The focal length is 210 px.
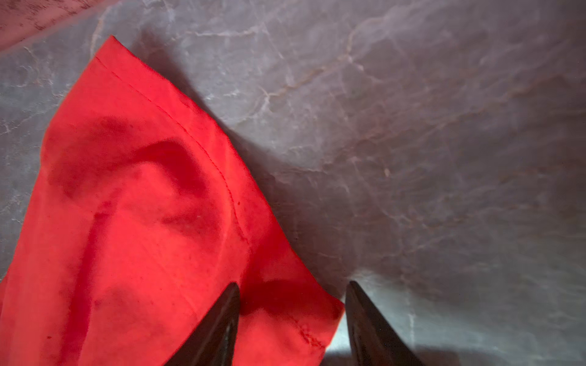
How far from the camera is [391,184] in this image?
0.347 feet

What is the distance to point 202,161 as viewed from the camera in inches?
5.21

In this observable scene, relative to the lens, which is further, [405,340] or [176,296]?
[176,296]

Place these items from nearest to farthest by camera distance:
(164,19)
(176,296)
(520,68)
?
(520,68) → (176,296) → (164,19)

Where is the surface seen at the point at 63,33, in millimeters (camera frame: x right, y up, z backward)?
(-244, 148, -221)

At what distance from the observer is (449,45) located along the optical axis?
0.325 ft

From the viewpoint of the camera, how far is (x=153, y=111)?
0.143m

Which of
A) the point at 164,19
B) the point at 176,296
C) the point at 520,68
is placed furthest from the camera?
the point at 164,19

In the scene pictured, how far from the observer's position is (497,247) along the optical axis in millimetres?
90

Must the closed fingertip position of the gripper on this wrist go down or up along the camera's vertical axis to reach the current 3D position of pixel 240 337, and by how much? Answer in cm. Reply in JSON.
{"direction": "down", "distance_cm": 2.1}

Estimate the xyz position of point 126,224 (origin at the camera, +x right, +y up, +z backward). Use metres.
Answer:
(-0.108, -0.028, -0.135)

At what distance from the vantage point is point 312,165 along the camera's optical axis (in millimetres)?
120

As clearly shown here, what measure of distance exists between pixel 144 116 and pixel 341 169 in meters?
0.138

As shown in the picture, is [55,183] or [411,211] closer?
[411,211]

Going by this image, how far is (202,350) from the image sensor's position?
62mm

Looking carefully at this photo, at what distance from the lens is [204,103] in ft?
0.490

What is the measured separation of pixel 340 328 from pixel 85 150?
7.73 inches

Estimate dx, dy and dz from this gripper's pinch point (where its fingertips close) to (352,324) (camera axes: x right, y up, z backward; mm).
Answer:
(25, -1, 16)

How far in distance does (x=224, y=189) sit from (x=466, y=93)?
13.3 centimetres

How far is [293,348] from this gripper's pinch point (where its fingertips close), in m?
0.025

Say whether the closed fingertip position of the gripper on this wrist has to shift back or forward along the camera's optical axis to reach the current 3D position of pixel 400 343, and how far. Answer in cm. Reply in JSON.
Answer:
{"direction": "back", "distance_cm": 3.2}

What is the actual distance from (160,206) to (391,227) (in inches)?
5.36

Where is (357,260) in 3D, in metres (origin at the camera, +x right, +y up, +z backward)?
(0.036, -0.040, -0.110)

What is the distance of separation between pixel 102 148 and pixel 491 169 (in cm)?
22.7

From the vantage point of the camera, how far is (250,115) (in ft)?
0.446

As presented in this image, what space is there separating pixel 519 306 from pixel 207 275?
149mm

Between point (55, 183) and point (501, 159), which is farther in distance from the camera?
point (55, 183)
